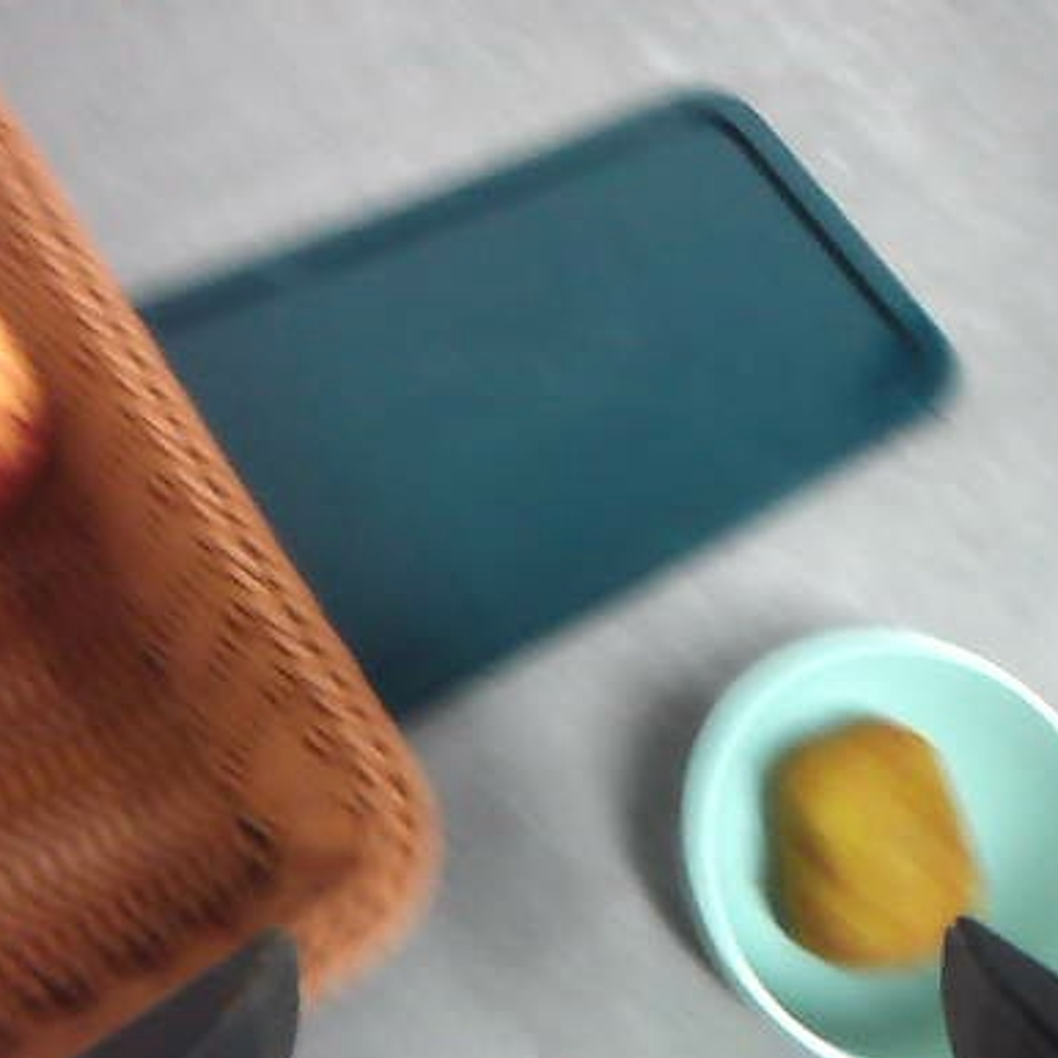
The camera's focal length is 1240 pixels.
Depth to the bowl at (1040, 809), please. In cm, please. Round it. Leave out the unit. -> 36
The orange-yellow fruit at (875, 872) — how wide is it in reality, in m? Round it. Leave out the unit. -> 0.05
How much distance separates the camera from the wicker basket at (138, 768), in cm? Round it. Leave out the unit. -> 33
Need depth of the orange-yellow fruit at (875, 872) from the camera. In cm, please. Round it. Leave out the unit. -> 33
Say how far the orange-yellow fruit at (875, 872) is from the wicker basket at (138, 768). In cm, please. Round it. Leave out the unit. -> 20
